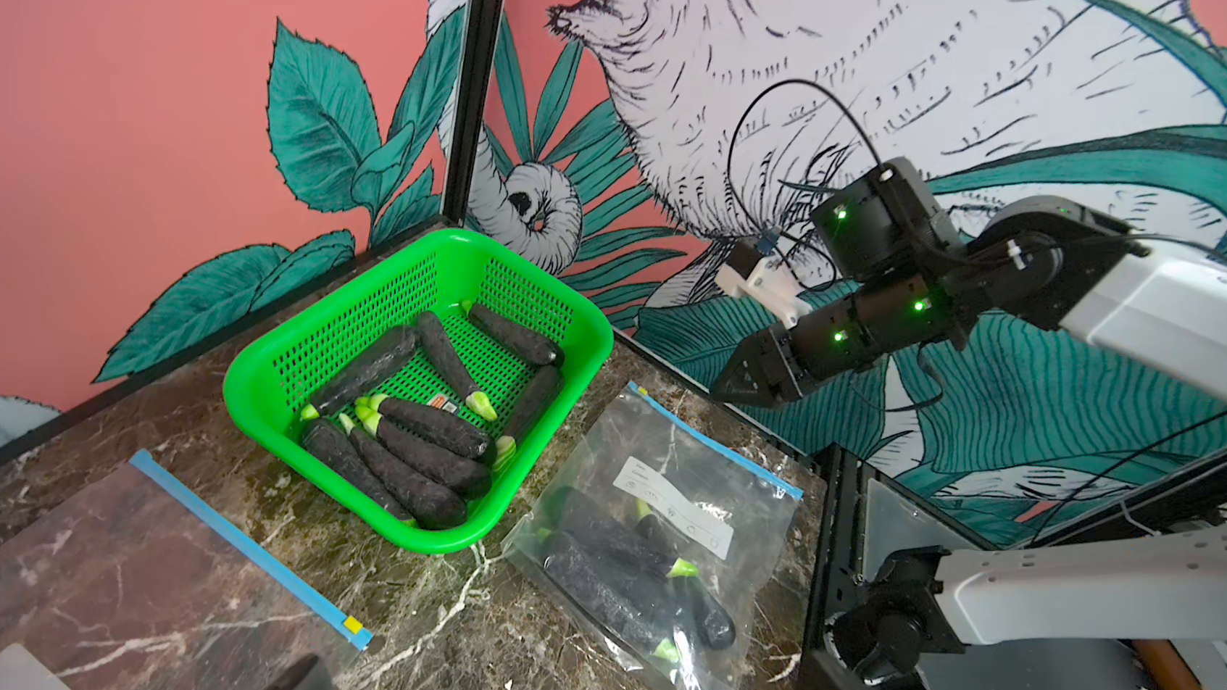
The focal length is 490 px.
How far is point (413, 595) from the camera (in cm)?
44.9
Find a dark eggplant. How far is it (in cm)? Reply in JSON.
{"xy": [378, 364], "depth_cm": 55.2}
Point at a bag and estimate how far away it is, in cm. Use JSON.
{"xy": [649, 538], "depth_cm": 49.9}
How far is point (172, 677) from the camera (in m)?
0.36
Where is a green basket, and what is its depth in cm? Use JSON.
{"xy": [455, 267], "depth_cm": 65.7}
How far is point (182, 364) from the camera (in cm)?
53.4
